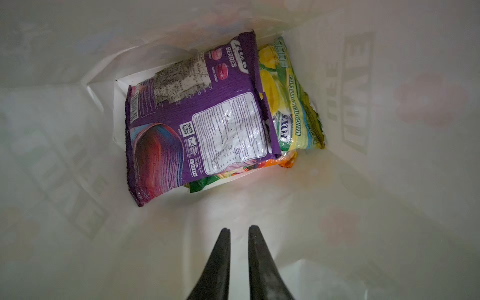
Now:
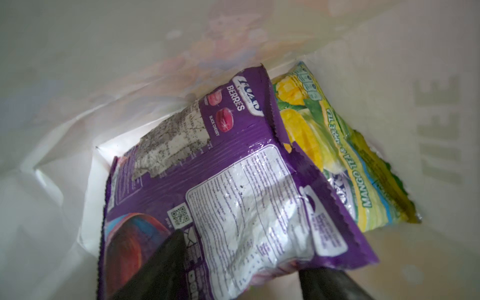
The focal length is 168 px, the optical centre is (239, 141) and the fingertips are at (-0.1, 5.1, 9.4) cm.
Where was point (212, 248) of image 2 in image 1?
[205, 148]
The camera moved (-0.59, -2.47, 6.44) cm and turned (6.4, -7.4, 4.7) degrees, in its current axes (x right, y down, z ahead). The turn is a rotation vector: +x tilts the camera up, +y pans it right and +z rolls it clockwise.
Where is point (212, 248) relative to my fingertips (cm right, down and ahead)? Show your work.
In image 1: (205, 148)
Lens distortion: small, but non-square pixels can throw off triangulation
Estimated depth ≈ 8.2 cm
Right of the camera ≈ -1.3 cm
Down from the camera ≈ 4.9 cm
Offset = (right, down, depth) − fingertips = (-1.3, 4.9, 8.2) − (-0.1, 5.1, 9.4) = (-1.2, -0.2, -1.2) cm
Between the fingers? yes
